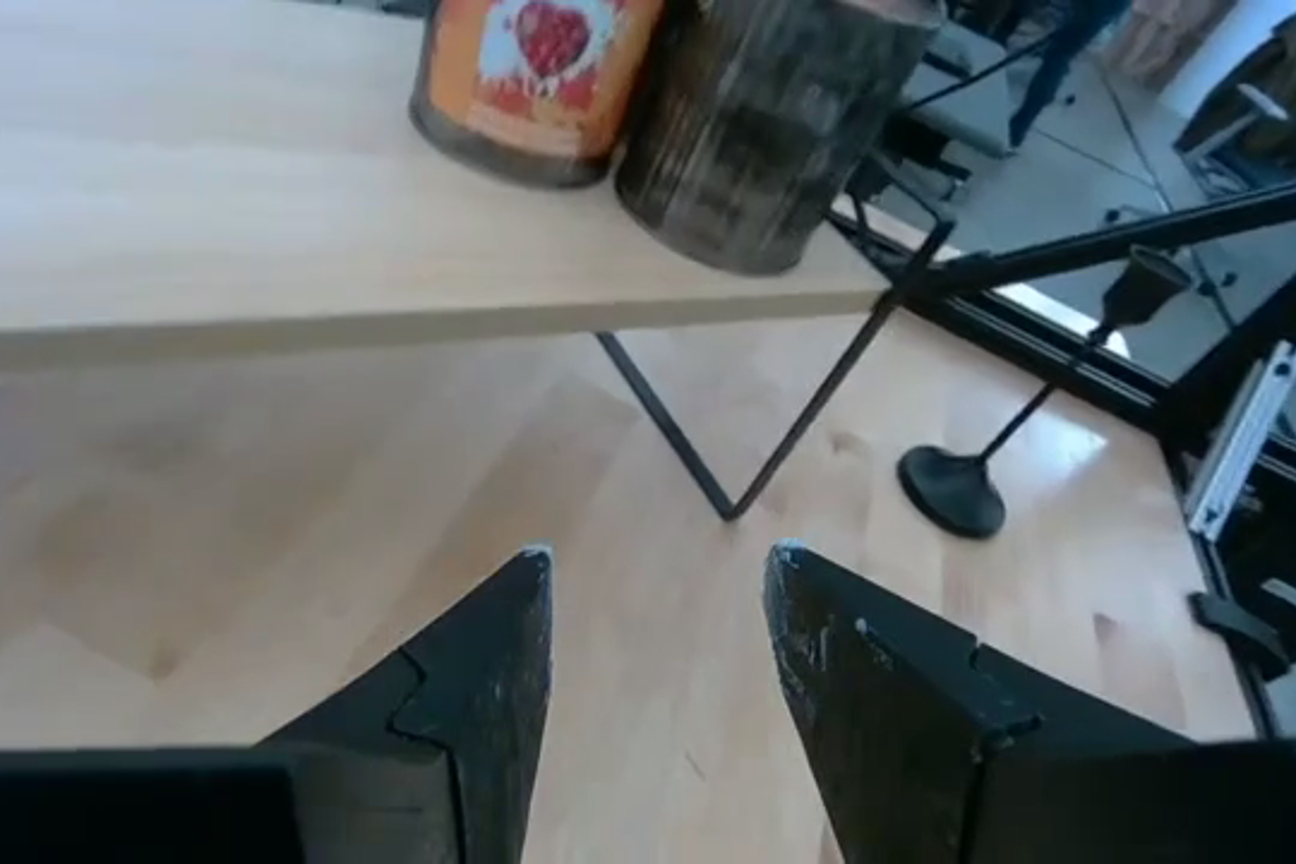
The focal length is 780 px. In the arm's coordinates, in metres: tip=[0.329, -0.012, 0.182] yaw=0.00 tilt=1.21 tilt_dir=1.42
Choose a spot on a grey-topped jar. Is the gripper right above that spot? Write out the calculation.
Grey-topped jar: at (786, 70)
Spot straight below the gripper: below the picture
Offset right in the picture ≈ 0.040 m
Offset up in the picture ≈ 0.166 m
Picture right, in the arm's axes = (cos(yaw), sin(yaw)) = (cos(0.00), sin(0.00)) = (1.000, 0.000)
Picture up, in the arm's axes = (-sin(yaw), cos(yaw)) = (0.000, 1.000)
Move = offset right × picture right + offset up × picture up = 0.040 × (1.000, 0.000) + 0.166 × (0.000, 1.000) = (0.040, 0.166) m
New position = tip + move = (0.329, -0.012) + (0.040, 0.166) = (0.369, 0.154) m
Length of the move = √(0.040² + 0.166²) = 0.171 m
Lined up (within 0.02 m)? 0.171 ≥ 0.02, so no
